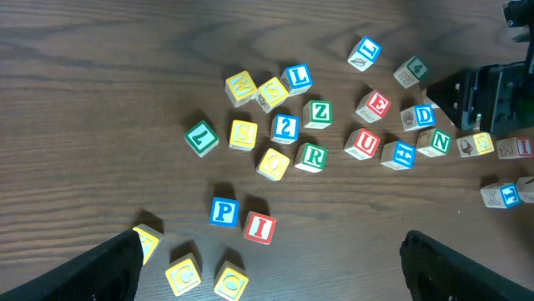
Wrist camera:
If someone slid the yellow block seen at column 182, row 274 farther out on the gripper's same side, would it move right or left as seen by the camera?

left

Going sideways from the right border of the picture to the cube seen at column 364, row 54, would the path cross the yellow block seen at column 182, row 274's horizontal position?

no

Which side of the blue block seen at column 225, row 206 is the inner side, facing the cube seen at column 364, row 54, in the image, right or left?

right

